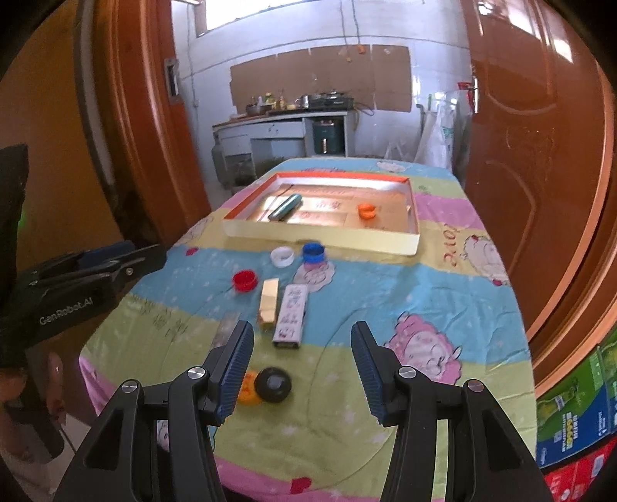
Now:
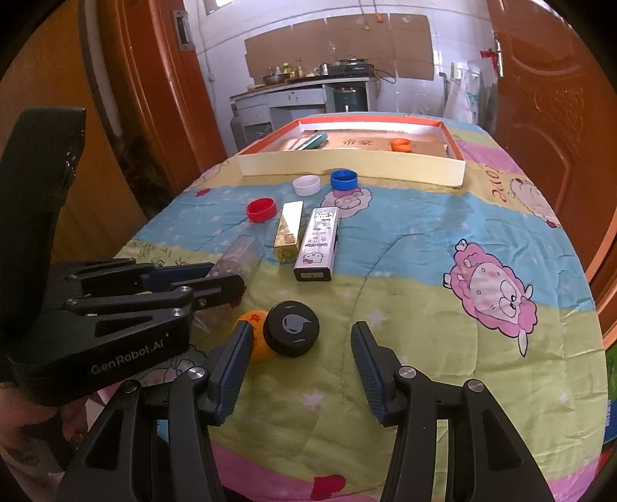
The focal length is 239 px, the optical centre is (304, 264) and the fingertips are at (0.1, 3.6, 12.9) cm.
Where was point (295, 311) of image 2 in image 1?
[275, 373]
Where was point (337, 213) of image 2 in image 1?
[306, 290]
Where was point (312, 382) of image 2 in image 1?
[288, 420]
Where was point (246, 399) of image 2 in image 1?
[244, 431]
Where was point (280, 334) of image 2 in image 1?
[265, 388]
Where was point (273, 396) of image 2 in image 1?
[262, 430]
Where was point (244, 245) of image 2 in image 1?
[233, 320]
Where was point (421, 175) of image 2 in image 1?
[380, 246]
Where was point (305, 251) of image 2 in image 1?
[280, 327]
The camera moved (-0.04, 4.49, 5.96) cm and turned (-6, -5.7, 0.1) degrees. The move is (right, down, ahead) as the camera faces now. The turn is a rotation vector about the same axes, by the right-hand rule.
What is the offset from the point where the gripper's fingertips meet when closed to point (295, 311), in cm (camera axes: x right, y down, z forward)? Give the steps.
In image 1: (275, 373)
Lens distortion: too large to triangulate
Depth by eye ≈ 12.7 cm
Right of the camera = (x − centre x) × depth ÷ focal length = (295 − 304) × 12.7 ÷ 239 = -0.5 cm
Down from the camera = (y − centre y) × depth ÷ focal length = (311 − 264) × 12.7 ÷ 239 = 2.5 cm
Offset = (right, down, depth) − fingertips = (-0.5, 2.5, 12.7) − (0.1, 3.6, 12.9) = (-0.6, -1.1, -0.2) cm
Between the fingers? maybe
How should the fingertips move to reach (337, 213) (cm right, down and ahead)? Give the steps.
In image 1: (306, 290)
Lens distortion: small
Corrected for the turn = (306, 290) rotated by (6, 5.7, -0.1) degrees = (330, 265)
Parallax in y = 265 − 213 = 52 px
Pixels from centre = 265 − 264 = 1 px
Depth = (focal length × move down − pixels from centre × move ahead) ÷ parallax = (239 × 4.49 − 1 × 5.96) ÷ 52 = (1073.11 − 5.96) ÷ 52 = 1067.15 ÷ 52 = 20.5 cm
Right of the camera ≈ 2.9 cm
Down from the camera ≈ -4.5 cm
Offset = (right, down, depth) − fingertips = (2.9, -4.5, 20.5) − (0.1, 3.6, 12.9) = (2.8, -8.1, 7.6) cm
Between the fingers? no
